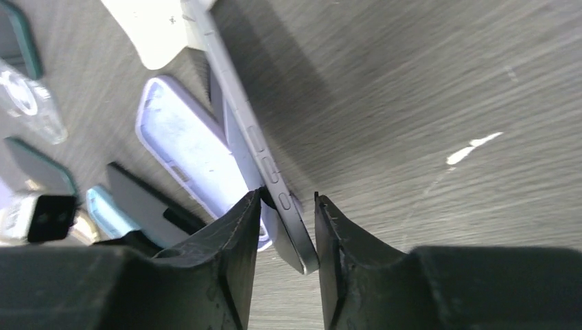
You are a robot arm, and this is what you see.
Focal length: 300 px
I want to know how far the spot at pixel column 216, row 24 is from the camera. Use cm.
approximately 17.7 cm

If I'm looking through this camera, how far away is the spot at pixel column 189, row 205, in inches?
approximately 11.6 in

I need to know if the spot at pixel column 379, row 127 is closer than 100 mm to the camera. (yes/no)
no

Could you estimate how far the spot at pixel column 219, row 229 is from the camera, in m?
approximately 0.094 m

